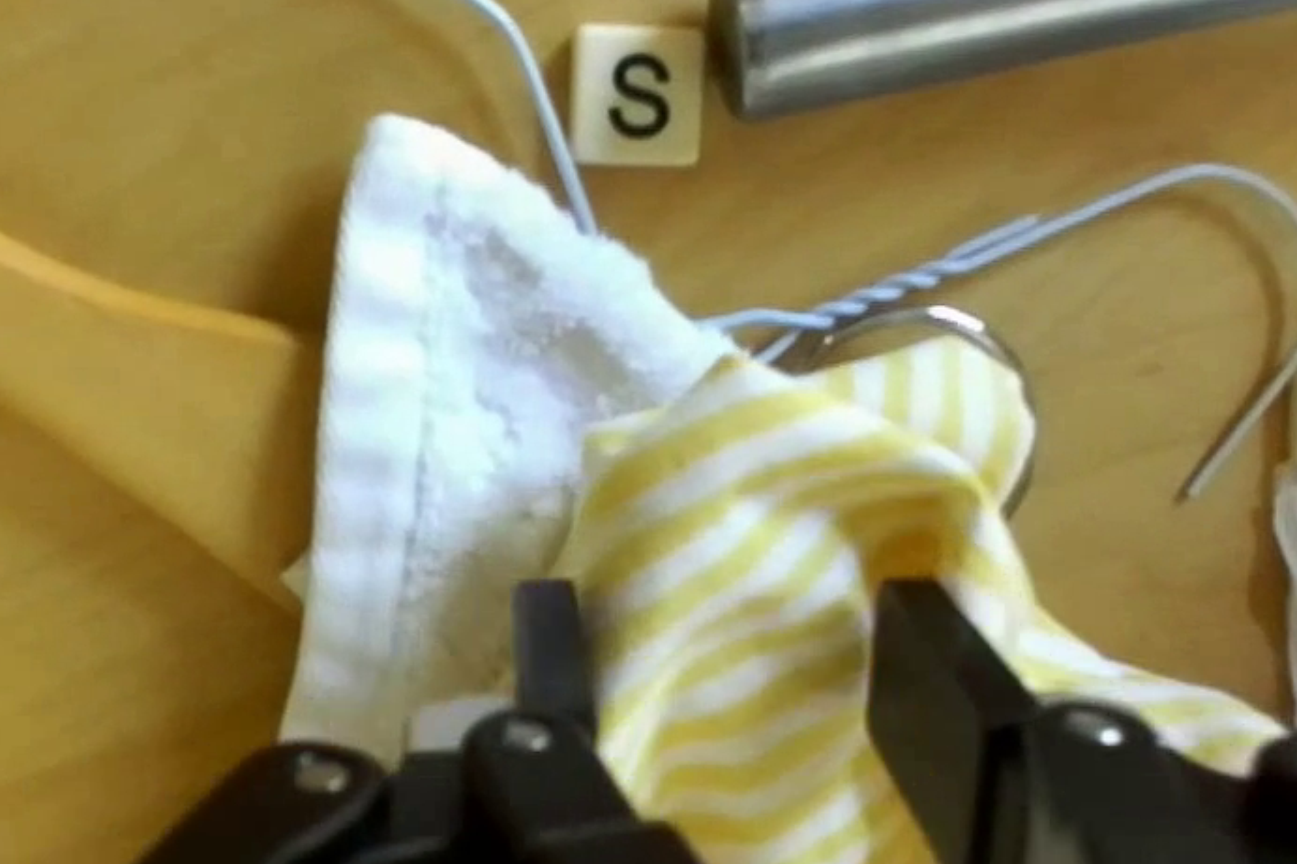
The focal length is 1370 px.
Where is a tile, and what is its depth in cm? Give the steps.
Location: (636, 94)
Opposite edges: (635, 25), (635, 167)
Apparent size = 167 − 25 = 142 px
Real size ≈ 2.0 cm
Distance from the camera = focal length × real size ÷ apparent size = 1370 × 2.0 ÷ 142 = 19.3 cm
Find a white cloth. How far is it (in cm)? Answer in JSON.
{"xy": [482, 323], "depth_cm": 19.3}
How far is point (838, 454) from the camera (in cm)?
17.0
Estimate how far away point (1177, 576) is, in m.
0.232
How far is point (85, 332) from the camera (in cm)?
19.0
